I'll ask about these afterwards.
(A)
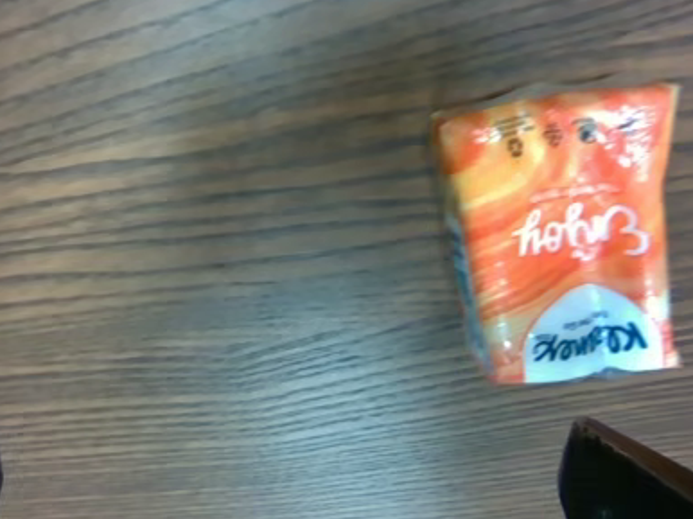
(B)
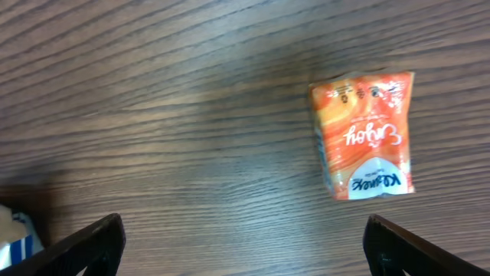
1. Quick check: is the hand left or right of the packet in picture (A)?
left
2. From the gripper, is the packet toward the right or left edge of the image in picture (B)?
right
